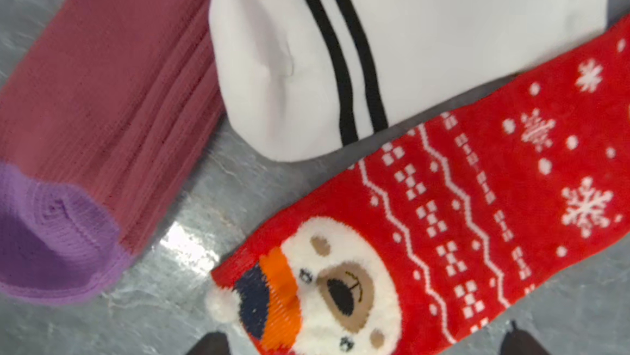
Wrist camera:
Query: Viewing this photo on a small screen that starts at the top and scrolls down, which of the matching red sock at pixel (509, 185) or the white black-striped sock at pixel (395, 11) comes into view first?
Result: The white black-striped sock.
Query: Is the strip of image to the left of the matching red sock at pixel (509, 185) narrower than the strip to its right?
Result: No.
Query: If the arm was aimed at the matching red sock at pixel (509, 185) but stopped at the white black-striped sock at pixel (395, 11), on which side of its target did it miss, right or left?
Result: Left.
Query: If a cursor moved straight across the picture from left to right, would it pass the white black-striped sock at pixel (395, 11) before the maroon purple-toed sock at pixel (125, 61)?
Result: No.
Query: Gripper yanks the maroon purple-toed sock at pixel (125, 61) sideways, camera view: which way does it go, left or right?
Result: Right.
